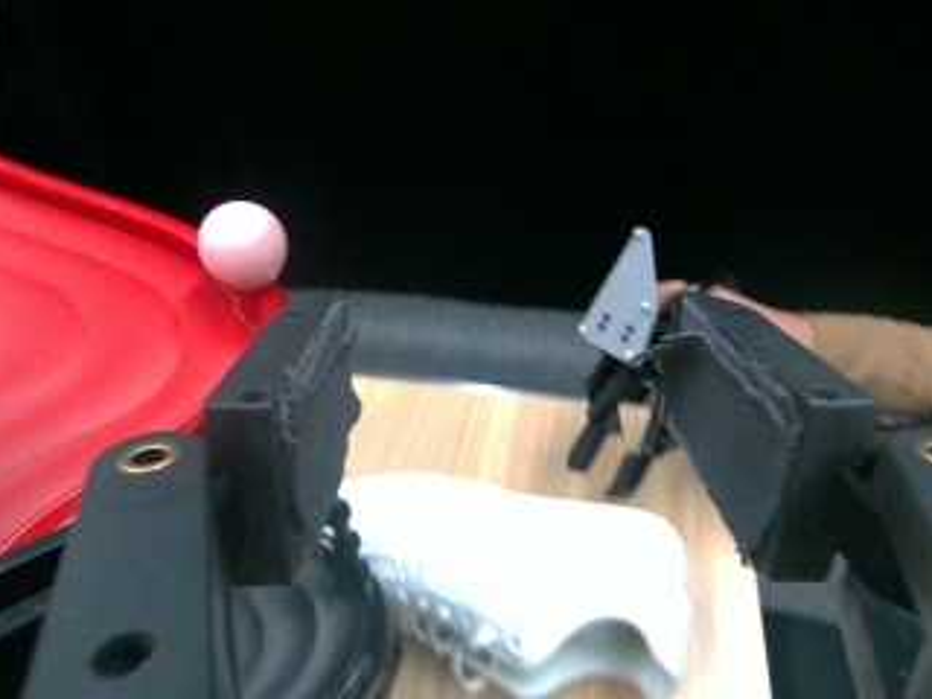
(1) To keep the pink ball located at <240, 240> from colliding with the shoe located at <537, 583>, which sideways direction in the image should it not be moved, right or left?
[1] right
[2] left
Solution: 1
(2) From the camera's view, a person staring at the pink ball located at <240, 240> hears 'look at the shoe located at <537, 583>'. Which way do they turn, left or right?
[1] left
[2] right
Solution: 2
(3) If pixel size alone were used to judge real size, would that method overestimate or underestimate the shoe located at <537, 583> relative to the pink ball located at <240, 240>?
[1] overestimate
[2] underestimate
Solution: 2
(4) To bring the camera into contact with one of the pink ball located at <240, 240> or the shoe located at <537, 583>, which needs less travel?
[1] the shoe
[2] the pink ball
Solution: 2
